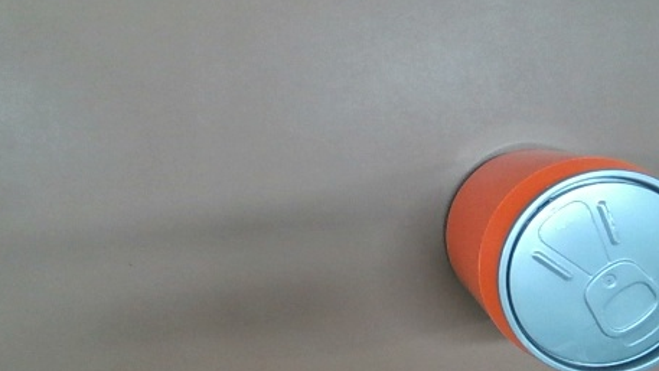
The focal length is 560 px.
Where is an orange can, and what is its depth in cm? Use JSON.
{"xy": [581, 253], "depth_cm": 42.7}
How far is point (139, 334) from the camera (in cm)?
66.1
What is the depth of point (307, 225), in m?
0.634
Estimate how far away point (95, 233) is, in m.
0.644
